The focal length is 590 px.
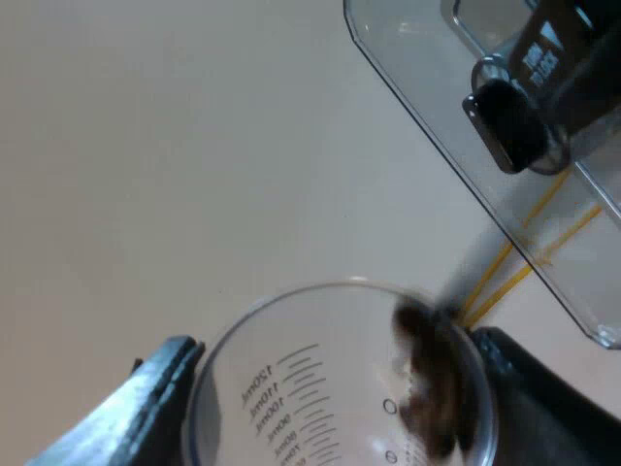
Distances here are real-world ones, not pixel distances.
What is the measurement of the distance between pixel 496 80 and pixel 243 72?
814 mm

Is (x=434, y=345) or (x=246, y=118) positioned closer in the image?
(x=434, y=345)

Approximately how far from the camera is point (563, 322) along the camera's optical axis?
921 millimetres

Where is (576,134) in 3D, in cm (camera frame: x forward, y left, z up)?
(14.3, -6.2, 2.7)

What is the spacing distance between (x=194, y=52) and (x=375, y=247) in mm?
411

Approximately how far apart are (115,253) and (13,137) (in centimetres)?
22.2

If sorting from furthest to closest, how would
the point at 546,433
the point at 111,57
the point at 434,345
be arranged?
the point at 111,57 > the point at 434,345 > the point at 546,433

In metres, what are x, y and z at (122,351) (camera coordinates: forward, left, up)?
(0.951, 0.314, -0.167)

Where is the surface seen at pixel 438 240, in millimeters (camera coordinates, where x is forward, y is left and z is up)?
(963, -196, 12)

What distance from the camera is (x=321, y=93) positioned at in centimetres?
94.7

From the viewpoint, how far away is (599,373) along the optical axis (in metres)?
0.919

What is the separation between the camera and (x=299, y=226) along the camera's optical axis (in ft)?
3.161

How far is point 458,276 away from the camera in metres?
0.962

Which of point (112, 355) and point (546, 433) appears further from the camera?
point (112, 355)

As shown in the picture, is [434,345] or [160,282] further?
[160,282]

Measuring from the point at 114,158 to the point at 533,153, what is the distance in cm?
84.2

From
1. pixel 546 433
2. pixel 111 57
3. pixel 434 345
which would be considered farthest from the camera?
pixel 111 57

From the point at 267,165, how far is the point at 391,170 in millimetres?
204

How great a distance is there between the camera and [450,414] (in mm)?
94

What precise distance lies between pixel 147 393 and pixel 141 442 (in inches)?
0.78

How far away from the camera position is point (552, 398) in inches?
3.26

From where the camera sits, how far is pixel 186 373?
0.323 feet

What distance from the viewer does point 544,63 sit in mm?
139
